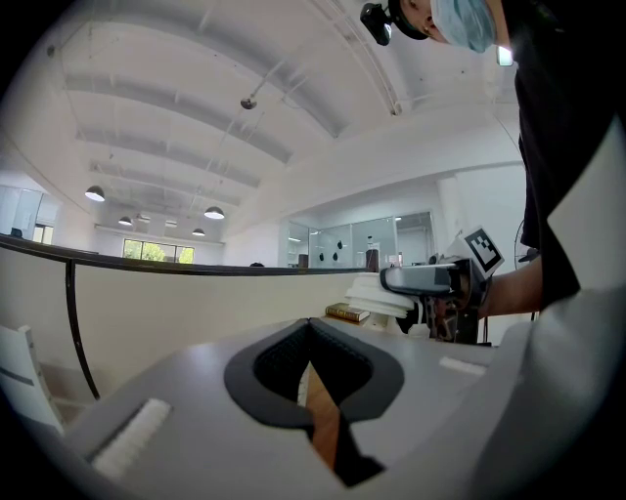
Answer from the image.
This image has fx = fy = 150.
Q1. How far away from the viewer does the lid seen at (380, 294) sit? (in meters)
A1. Estimated at 0.147 meters.

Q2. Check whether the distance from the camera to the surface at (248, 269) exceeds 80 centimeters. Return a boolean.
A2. False

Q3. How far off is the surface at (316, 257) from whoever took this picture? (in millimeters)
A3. Close to 5150 millimeters.

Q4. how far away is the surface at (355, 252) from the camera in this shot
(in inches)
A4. Looks like 178.7 inches.

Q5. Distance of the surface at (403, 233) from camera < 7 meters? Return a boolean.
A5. True

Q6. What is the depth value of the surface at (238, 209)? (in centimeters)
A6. I'd estimate 529.3 centimeters.

